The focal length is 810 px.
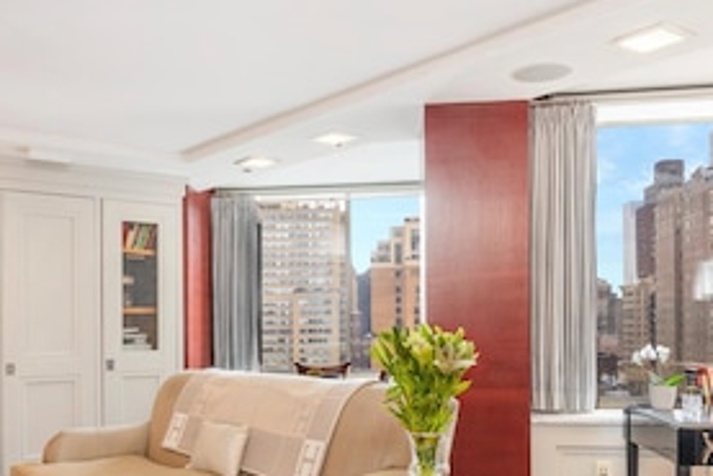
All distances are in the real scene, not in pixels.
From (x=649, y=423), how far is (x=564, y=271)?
2.89 ft

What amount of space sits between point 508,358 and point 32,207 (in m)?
3.32

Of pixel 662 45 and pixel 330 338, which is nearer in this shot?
pixel 662 45

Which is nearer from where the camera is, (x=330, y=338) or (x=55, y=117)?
(x=55, y=117)

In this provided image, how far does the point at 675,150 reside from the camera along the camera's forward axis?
4805 mm

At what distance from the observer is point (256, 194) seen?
6.93 meters

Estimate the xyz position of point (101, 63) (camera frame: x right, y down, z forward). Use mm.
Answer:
(-1190, -801, 3769)

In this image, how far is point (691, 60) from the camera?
4192 mm

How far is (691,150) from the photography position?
15.7ft

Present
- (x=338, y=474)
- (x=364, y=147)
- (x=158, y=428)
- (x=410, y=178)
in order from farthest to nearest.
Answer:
(x=410, y=178), (x=364, y=147), (x=158, y=428), (x=338, y=474)

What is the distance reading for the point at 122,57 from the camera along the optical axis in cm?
371

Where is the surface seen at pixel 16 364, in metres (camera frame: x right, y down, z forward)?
(-2.29, 0.84, 5.18)

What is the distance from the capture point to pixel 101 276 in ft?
18.6

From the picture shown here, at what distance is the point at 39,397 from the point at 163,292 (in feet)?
4.06

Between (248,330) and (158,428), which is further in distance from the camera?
(248,330)

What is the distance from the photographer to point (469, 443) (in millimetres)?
4102

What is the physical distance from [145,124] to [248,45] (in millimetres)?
1537

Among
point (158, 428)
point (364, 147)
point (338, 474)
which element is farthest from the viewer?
point (364, 147)

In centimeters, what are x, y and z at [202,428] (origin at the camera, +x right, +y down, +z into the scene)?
(-75, 93, 379)

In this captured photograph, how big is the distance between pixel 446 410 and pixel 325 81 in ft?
7.13

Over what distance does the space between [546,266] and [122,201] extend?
3.13m

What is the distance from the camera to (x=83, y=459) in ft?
12.9

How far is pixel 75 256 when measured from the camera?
5.56m
